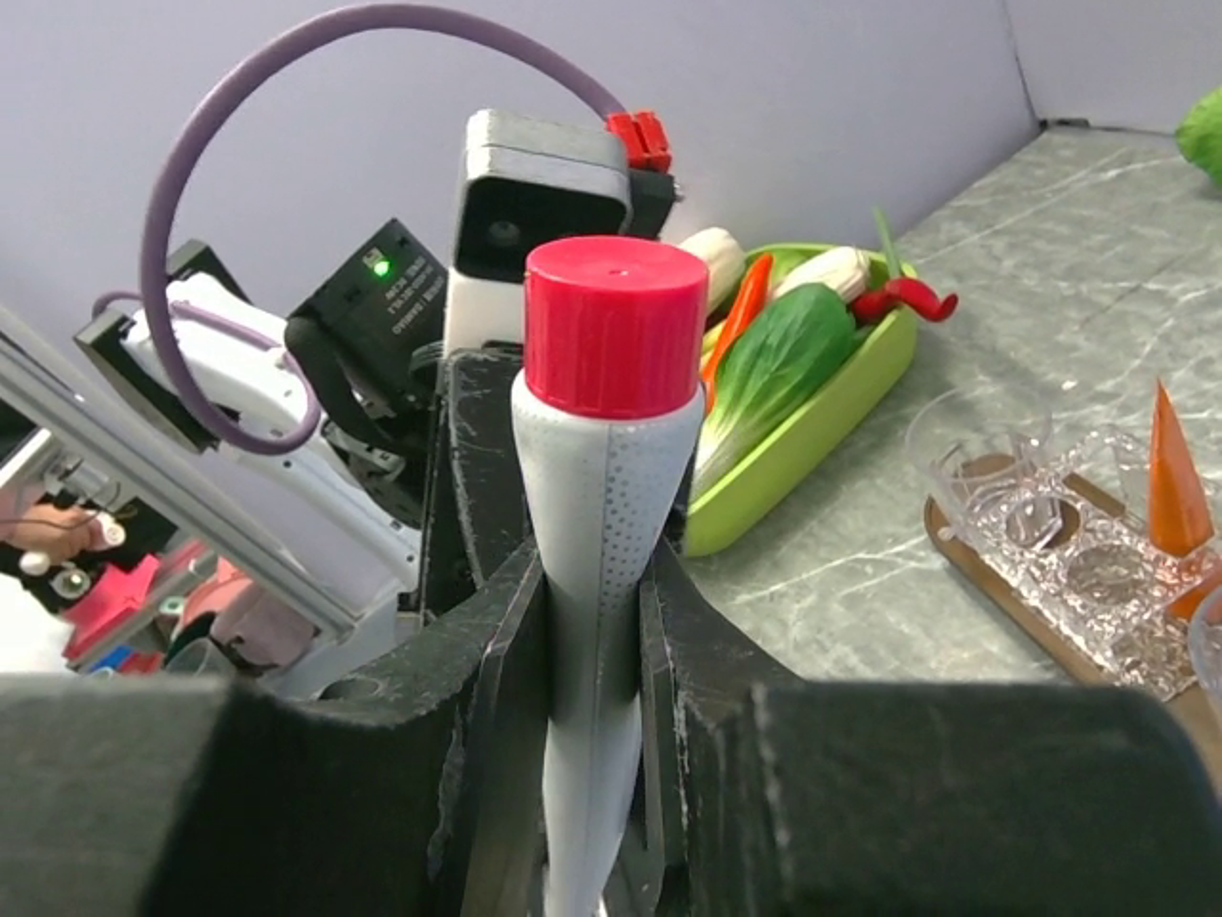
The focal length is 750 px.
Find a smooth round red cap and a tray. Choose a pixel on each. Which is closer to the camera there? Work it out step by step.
Smooth round red cap: pixel (617, 304), depth ≈ 9.5 cm
Tray: pixel (804, 440), depth ≈ 62.8 cm
Depths: 9.5 < 62.8
Answer: smooth round red cap
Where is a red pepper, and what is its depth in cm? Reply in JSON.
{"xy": [871, 306], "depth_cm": 66.3}
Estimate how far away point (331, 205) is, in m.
0.700
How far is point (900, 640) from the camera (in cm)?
51.5
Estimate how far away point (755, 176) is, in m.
0.815
